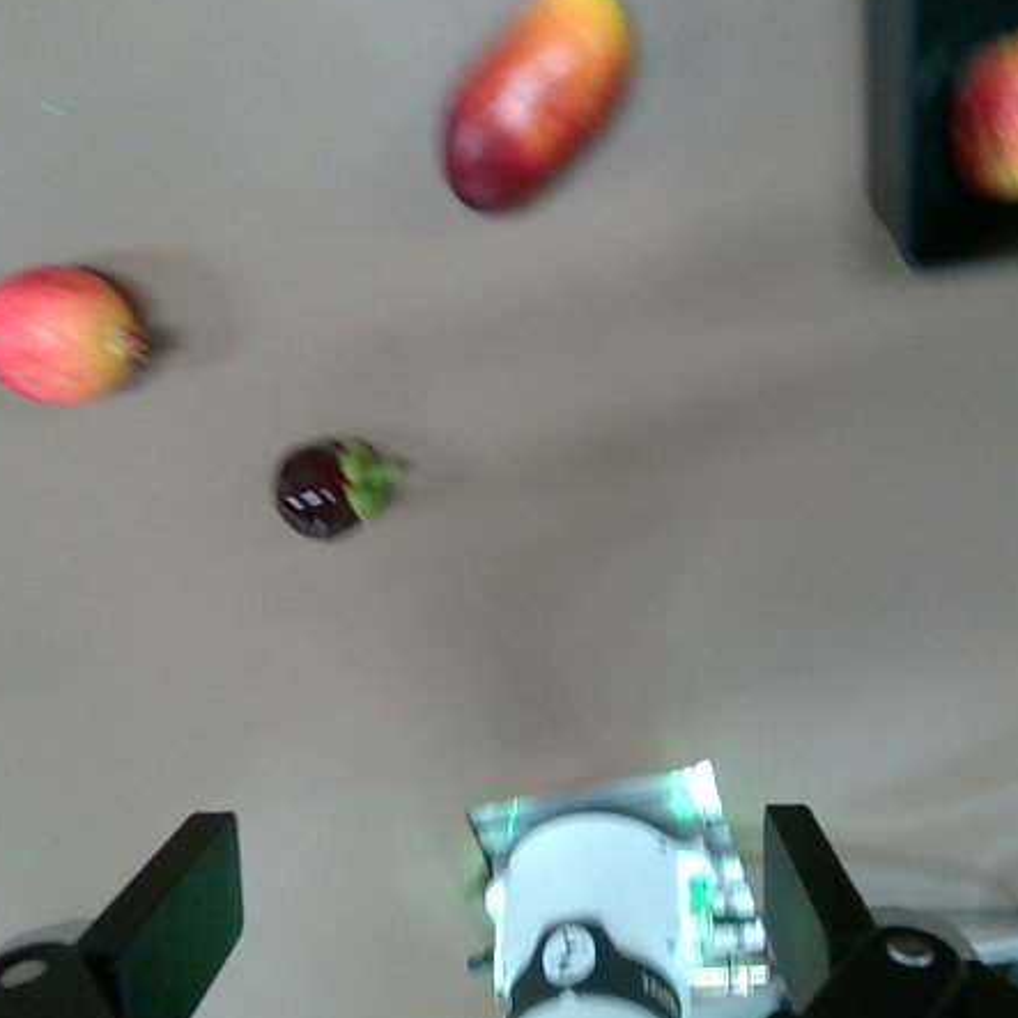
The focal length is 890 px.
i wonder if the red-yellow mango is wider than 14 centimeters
no
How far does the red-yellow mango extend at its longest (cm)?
approx. 11.6 centimeters
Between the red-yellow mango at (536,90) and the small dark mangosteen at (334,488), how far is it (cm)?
approx. 24.4 centimeters
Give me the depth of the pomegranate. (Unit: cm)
approx. 47.1 centimeters
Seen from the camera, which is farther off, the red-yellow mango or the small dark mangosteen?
the small dark mangosteen
